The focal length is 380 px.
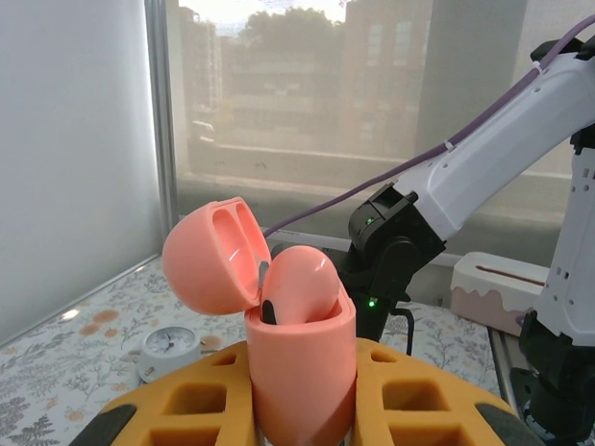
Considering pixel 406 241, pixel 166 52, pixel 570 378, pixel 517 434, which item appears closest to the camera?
pixel 517 434

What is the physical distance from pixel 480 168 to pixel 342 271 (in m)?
0.145

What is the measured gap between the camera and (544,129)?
12.13 inches

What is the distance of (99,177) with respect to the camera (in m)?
0.766

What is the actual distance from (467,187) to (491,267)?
442 millimetres

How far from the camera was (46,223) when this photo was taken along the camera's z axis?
26.45 inches

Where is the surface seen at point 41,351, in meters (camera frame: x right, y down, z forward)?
(-0.386, 0.194, 0.565)

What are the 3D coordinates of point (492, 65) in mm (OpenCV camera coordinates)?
(360, -290, 691)

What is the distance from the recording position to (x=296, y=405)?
0.065 m

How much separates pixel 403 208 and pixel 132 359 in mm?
463

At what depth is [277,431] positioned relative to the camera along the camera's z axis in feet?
0.220

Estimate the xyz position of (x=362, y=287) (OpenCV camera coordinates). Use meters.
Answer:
(0.058, 0.058, 0.338)

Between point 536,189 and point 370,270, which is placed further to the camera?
point 536,189

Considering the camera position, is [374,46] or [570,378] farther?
[374,46]

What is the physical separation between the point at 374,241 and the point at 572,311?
0.230m

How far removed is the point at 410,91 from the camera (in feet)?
2.452

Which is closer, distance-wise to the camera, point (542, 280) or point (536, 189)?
point (542, 280)

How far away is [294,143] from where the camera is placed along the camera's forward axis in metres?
0.853

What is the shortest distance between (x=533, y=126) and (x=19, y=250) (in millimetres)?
751

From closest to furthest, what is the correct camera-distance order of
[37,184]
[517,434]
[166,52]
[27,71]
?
[517,434] < [27,71] < [37,184] < [166,52]

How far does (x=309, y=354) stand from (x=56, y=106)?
0.761 m

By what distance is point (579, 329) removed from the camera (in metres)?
0.376

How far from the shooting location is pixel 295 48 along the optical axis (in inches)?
31.03
